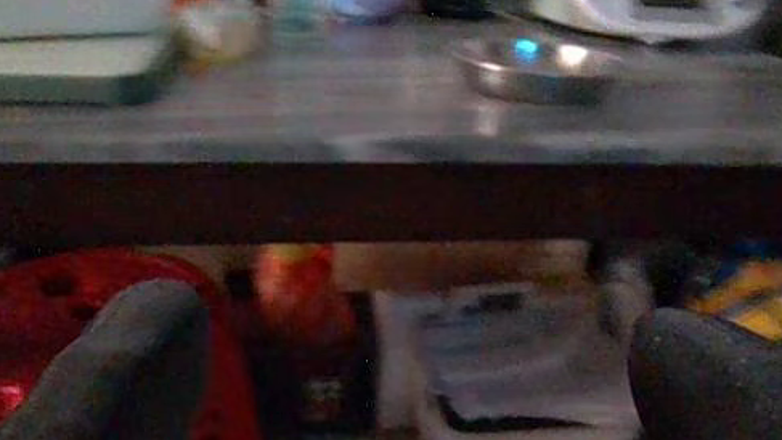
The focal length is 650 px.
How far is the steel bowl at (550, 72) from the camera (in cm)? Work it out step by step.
Physical size ≈ 12.9 cm
Edges: (460, 64), (613, 78)
Apparent size = √((613 - 460)² + (78 - 64)²) = 154 px
Depth = focal length · physical size / apparent size = 650 · 12.9 / 154 = 54.4 cm
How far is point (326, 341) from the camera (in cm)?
112.5
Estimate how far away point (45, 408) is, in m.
0.07
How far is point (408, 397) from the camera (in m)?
1.13
